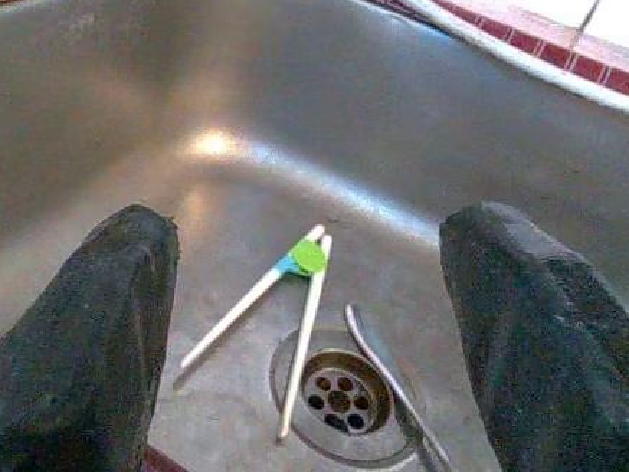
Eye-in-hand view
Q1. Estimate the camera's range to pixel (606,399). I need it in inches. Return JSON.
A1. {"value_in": 2.5}

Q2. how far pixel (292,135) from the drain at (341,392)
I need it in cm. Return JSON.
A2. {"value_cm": 18.2}

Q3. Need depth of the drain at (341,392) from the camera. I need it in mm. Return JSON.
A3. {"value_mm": 334}

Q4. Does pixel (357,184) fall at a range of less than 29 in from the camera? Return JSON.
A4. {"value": true}

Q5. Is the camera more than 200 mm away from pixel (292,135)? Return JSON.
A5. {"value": true}

